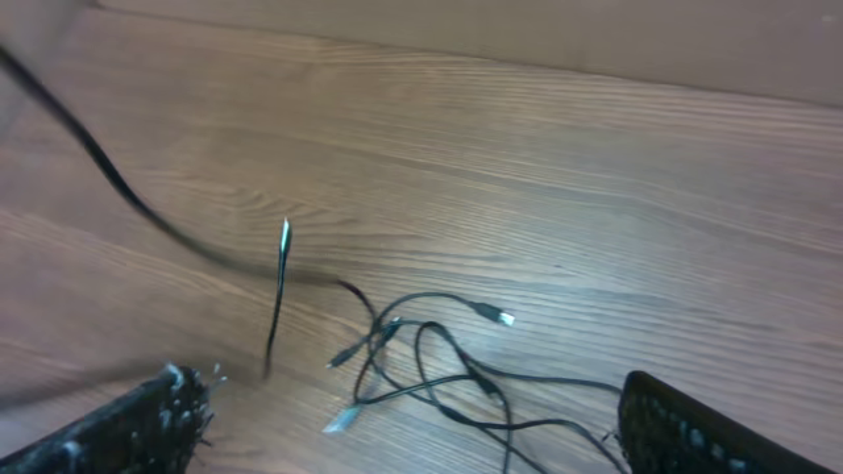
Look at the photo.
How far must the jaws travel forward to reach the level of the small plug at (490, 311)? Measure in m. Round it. 0.32 m ahead.
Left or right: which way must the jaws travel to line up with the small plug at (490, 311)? Pretty sure it's right.
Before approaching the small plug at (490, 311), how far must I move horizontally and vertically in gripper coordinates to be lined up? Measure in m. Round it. Go 0.08 m to the right and 0.20 m down.
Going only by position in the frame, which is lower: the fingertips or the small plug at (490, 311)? In the frame, the fingertips appear lower than the small plug at (490, 311).
